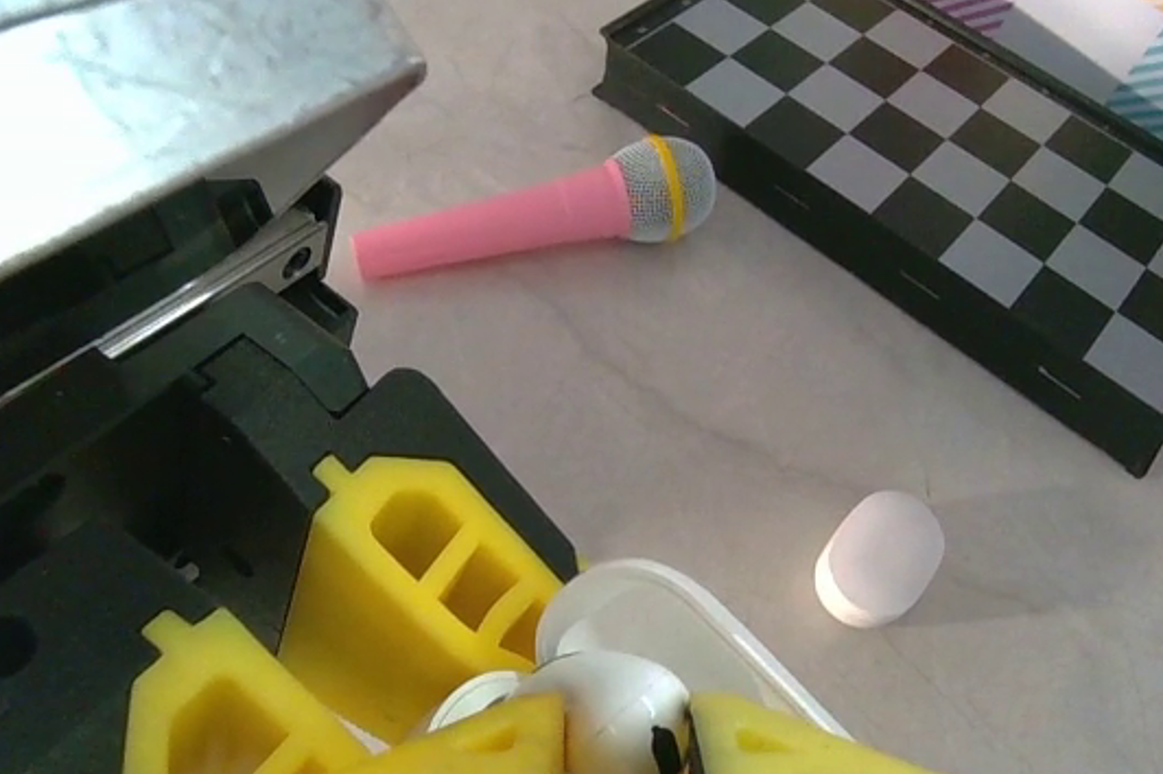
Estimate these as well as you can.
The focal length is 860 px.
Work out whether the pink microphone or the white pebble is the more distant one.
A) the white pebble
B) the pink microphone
B
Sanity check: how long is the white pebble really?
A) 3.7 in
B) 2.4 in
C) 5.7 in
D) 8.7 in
B
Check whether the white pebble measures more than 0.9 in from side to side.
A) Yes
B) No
A
